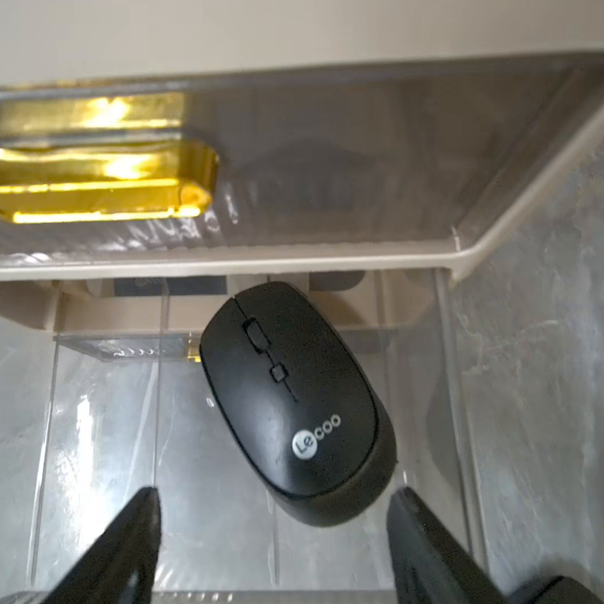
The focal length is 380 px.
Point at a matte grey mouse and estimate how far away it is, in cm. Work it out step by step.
Location: (303, 410)
Edges: (236, 440), (359, 367)
Apparent span = √((359 - 236)² + (440 - 367)²) = 143 px
Actual span ≈ 5.7 cm
Distance = focal length × actual span / apparent span = 380 × 5.7 / 143 = 15.1 cm
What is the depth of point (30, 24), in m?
0.058
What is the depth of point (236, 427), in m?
0.157
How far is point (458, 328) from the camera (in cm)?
27.1
